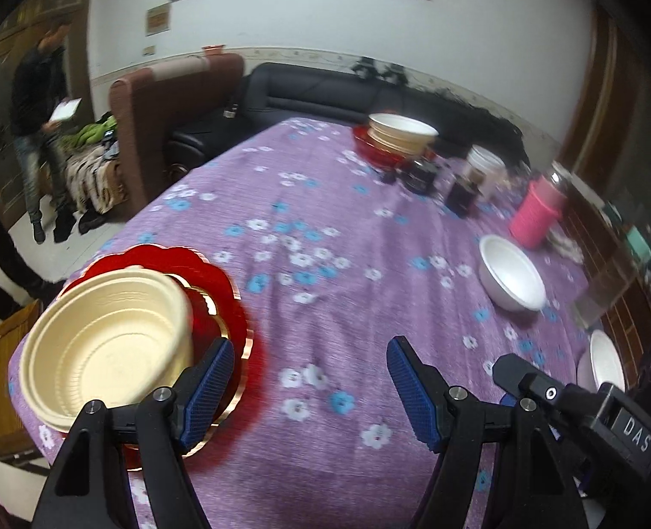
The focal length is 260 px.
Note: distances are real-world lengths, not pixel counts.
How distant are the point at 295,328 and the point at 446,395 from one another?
0.177 m

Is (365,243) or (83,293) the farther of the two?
(365,243)

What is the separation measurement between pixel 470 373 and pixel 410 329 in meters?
0.084

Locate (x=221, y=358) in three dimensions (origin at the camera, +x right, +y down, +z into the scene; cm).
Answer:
(-4.1, 3.7, 9.4)

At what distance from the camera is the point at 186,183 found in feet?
1.196

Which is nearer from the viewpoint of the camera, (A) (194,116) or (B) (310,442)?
(B) (310,442)

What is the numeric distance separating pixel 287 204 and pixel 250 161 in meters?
0.147

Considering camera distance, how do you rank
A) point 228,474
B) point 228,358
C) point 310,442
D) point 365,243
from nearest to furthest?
point 228,358
point 228,474
point 310,442
point 365,243

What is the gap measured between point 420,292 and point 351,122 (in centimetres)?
131.8

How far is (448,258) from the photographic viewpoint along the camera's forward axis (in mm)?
347

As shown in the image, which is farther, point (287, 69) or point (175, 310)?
point (287, 69)

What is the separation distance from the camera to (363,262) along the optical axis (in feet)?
1.030

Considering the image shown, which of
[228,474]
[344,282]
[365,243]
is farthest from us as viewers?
[365,243]

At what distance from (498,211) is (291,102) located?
1298 millimetres

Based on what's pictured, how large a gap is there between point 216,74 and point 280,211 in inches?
57.63

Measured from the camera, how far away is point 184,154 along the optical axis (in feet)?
3.636

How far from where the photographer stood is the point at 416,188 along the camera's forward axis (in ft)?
1.510

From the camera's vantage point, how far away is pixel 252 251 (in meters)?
0.296

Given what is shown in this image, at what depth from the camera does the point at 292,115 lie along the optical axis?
1328mm

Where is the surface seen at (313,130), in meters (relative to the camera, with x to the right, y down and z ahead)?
(-0.028, -0.346, 0.620)

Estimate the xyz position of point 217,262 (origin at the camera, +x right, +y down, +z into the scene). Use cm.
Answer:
(-12.0, -0.3, 27.7)

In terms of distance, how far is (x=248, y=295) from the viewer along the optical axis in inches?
9.92

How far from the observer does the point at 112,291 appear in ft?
0.542
